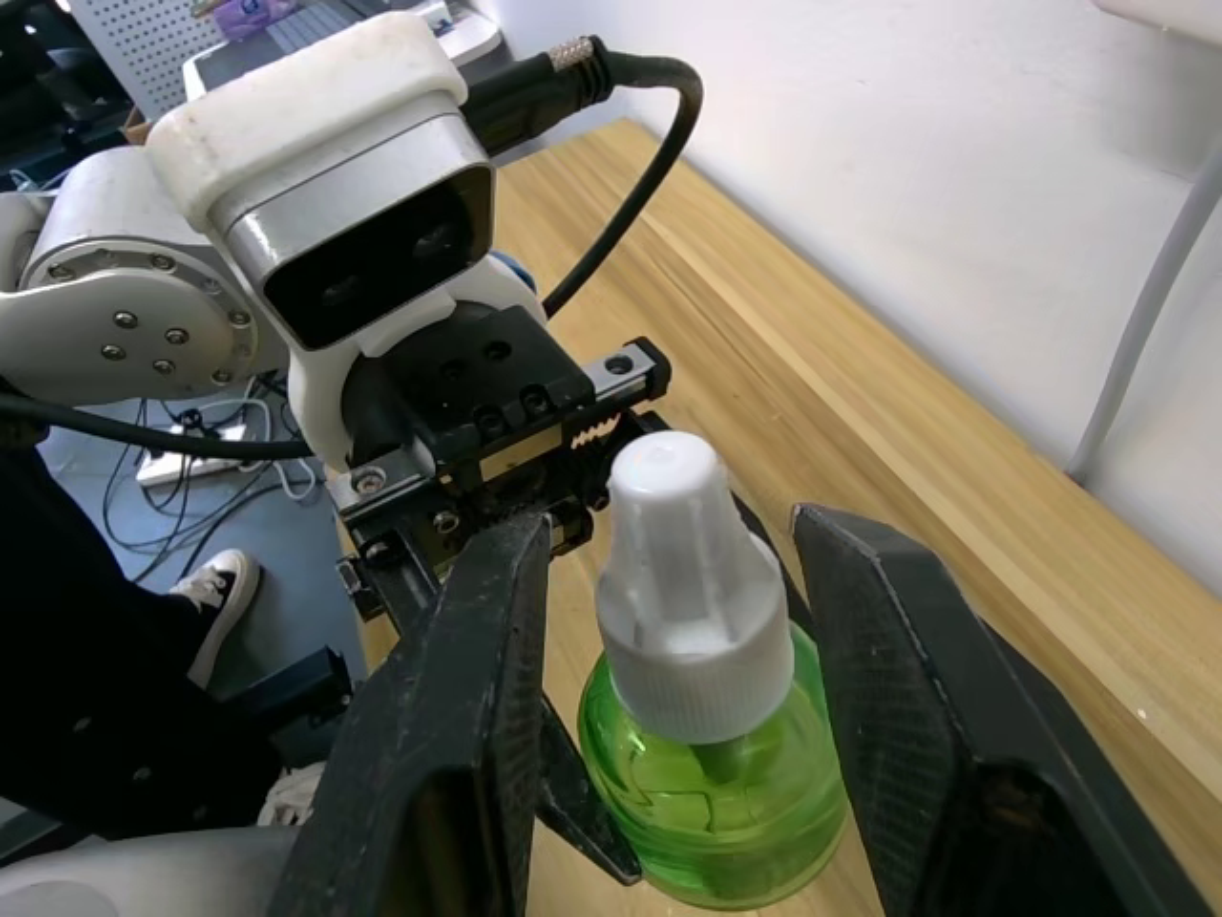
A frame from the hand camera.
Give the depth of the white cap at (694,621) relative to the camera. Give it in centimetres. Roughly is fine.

The white cap at (694,621) has a depth from the camera of 9 centimetres.

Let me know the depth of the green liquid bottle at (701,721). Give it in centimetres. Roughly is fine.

The green liquid bottle at (701,721) appears at a camera distance of 10 centimetres.

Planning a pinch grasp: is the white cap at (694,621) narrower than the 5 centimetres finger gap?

yes

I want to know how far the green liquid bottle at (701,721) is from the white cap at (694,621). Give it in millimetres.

The estimated distance from the white cap at (694,621) to the green liquid bottle at (701,721) is 16 millimetres.

